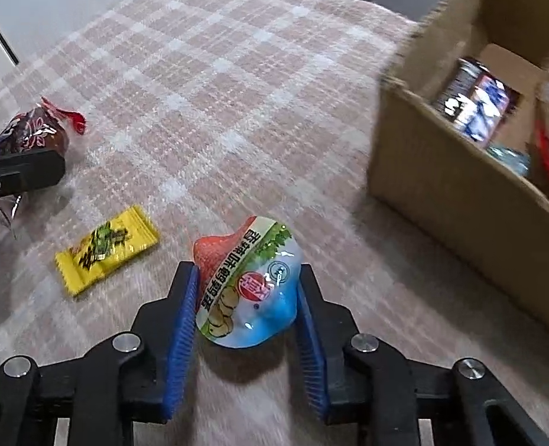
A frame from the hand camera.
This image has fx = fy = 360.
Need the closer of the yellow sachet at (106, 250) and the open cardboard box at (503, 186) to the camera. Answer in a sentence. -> Between the yellow sachet at (106, 250) and the open cardboard box at (503, 186), the one closer to the camera is the open cardboard box.
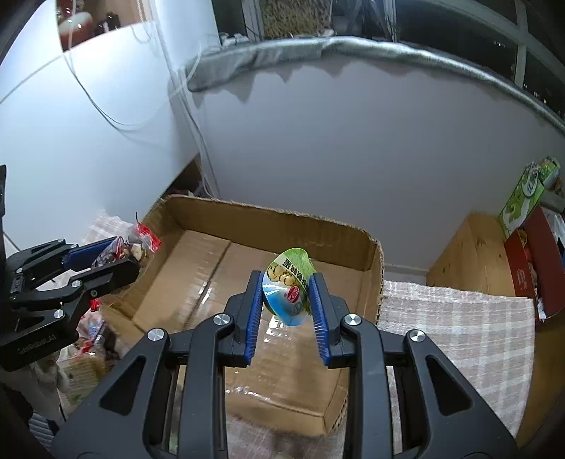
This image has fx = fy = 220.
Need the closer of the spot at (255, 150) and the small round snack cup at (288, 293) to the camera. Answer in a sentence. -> Between the spot at (255, 150) and the small round snack cup at (288, 293), the one closer to the camera is the small round snack cup at (288, 293).
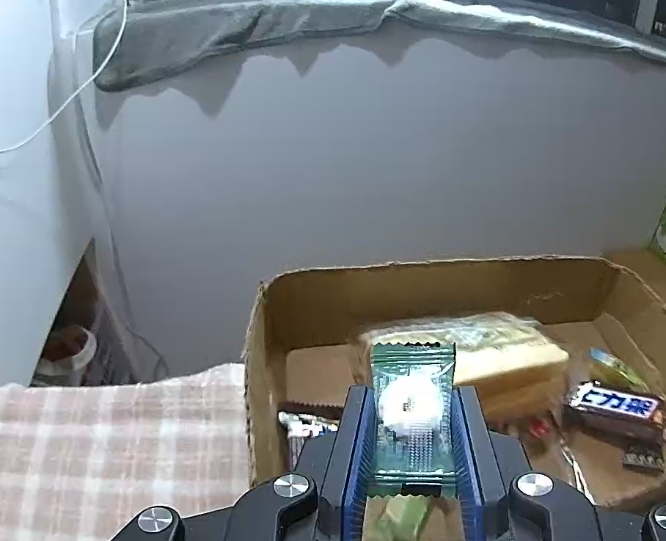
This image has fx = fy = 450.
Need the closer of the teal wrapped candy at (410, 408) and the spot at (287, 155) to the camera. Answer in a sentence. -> Between the teal wrapped candy at (410, 408) and the spot at (287, 155), the one closer to the camera is the teal wrapped candy at (410, 408).
